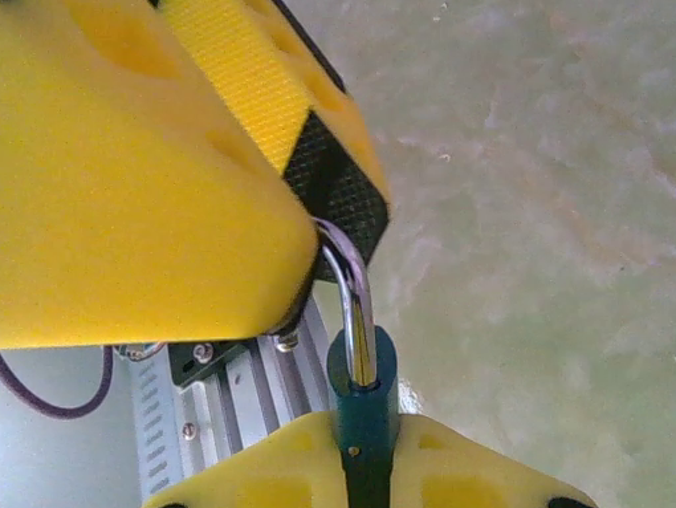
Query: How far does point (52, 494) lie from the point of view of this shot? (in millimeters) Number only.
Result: 405
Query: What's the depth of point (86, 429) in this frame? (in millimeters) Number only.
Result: 411
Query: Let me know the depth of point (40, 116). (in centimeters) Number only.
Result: 4.0
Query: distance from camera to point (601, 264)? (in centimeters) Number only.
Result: 23.6
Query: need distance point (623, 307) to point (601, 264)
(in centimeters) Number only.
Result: 2.3
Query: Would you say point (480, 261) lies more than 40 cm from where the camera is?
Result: no
